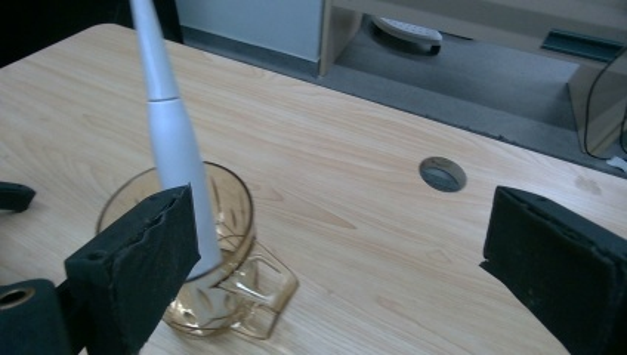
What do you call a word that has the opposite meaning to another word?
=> A word with the opposite meaning is called an antonym.
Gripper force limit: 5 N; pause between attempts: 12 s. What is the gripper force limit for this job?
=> The gripper force limit is 5 N.
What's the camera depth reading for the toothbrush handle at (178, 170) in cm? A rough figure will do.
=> Close to 16 centimeters.
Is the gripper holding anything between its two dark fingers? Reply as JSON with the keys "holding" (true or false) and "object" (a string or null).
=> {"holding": false, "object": null}
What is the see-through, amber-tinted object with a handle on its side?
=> A mug
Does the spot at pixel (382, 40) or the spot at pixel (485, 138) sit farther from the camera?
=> It's the spot at pixel (382, 40).
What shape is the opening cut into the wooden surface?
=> The opening is round.
